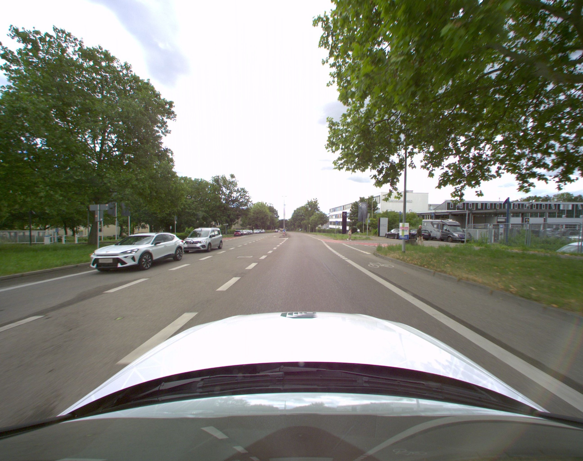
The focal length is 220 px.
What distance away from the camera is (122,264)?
26.9ft

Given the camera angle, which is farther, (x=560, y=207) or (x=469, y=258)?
(x=560, y=207)

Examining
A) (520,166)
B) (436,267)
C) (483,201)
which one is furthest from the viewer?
(483,201)

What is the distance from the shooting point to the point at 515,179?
9.29 meters

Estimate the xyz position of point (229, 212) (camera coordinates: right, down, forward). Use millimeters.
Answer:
(-16136, -3979, 53519)

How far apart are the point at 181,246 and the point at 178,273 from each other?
461cm

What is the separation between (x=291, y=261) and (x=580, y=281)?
28.1ft

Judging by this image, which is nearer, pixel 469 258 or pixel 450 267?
pixel 450 267

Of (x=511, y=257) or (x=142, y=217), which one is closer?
(x=511, y=257)

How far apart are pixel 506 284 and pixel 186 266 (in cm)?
1035

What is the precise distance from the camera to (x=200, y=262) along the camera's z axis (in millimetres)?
10453

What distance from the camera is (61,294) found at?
18.0ft

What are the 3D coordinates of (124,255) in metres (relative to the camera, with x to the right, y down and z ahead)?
(-6.45, 0.99, 8.24)

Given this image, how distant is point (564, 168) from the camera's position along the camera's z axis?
333 inches

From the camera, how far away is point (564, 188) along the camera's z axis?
8594 mm

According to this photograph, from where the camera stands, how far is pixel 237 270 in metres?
8.25

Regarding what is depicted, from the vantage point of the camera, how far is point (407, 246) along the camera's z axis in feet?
40.6

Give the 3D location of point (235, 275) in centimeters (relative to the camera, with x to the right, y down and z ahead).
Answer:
(-199, 152, 722)

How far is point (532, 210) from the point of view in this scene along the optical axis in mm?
28214

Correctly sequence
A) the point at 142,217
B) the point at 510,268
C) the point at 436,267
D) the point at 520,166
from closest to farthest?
the point at 510,268 < the point at 436,267 < the point at 520,166 < the point at 142,217

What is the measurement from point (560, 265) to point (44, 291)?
48.6ft

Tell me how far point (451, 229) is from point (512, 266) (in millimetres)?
25041

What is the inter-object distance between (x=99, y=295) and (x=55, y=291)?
1584 millimetres
